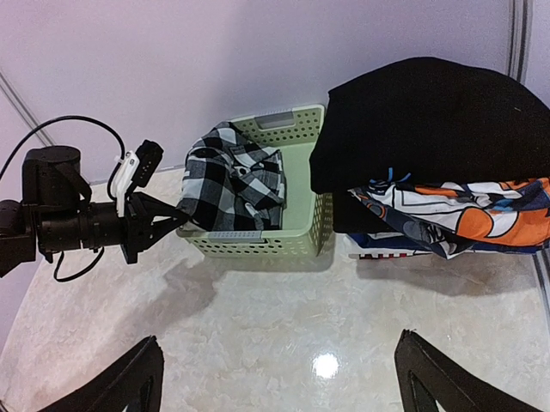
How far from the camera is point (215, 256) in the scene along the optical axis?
46.8 centimetres

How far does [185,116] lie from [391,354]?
0.583 meters

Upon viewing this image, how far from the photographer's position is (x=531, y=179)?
208mm

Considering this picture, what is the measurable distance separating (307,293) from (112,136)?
63.4 centimetres

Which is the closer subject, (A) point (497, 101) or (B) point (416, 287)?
(A) point (497, 101)

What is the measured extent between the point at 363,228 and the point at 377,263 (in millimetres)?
102

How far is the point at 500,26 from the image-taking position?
0.319 meters

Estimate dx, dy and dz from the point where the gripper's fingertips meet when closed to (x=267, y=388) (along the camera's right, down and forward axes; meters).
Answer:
(-0.012, 0.175, 0.222)

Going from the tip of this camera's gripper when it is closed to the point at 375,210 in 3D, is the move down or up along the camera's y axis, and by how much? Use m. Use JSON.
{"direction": "up", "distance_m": 0.047}

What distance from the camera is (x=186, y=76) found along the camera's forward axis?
521mm

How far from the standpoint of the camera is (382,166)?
0.248 m

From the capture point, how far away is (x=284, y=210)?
1.626ft

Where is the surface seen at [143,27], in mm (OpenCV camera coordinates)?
(-248, -333, 440)

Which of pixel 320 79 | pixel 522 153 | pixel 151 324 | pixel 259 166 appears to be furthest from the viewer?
pixel 259 166

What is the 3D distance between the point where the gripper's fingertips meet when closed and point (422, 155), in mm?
223

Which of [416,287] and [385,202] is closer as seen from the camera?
[385,202]

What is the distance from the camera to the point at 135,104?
0.588m

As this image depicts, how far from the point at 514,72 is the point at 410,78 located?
0.254 metres

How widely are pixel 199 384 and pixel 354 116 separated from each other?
39.5cm

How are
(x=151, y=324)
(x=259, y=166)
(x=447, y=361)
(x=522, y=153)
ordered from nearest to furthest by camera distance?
(x=447, y=361) → (x=522, y=153) → (x=151, y=324) → (x=259, y=166)

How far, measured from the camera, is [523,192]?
205mm

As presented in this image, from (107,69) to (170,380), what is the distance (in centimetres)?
61.3

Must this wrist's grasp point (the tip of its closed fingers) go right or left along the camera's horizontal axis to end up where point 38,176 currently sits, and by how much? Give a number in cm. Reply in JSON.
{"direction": "left", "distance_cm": 26.1}

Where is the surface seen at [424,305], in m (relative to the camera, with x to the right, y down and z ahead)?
(0.187, 0.126, 0.323)

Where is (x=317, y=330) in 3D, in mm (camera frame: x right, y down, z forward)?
(52, 159, 349)

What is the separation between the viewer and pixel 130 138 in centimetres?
67.4
